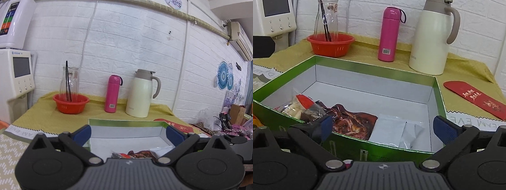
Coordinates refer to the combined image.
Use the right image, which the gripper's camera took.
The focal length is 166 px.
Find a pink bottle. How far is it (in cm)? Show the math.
Position in the image: (389, 33)
Endpoints: (387, 61), (395, 7)
Span in pixels = sqrt((395 - 387)^2 + (61 - 7)^2) = 55 px
Actual span: about 20.0 cm
Distance from the camera = focal length * actual span / span in pixels = 166 * 20.0 / 55 = 60.4 cm
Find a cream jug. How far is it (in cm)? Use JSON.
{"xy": [434, 42], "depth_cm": 50.5}
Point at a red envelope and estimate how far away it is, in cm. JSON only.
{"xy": [478, 99], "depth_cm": 40.8}
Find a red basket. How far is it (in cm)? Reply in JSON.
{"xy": [331, 44], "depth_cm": 52.1}
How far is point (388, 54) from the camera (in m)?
0.596
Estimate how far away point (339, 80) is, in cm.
37.0
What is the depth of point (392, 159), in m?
0.154
